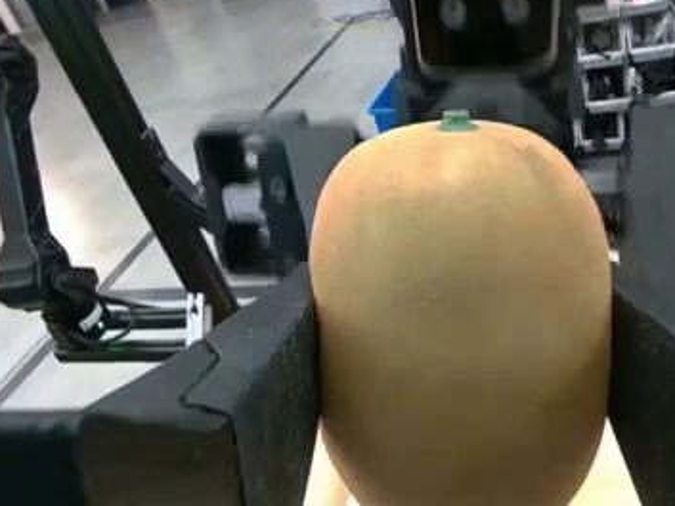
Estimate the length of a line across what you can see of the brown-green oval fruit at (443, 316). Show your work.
True span ~ 4.2 cm
Opposite edges: (318, 316), (610, 316)
Span in the image = 610 - 318 = 292 px
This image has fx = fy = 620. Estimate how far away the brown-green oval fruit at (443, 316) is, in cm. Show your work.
Depth = focal length * true span / span in the image = 620 * 4.2 / 292 = 8.9 cm
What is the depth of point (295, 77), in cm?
407.8
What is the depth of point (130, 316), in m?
0.808
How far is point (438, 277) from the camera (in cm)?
8.2
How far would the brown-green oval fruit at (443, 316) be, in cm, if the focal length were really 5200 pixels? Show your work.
Depth = focal length * true span / span in the image = 5200 * 4.2 / 292 = 74.8 cm
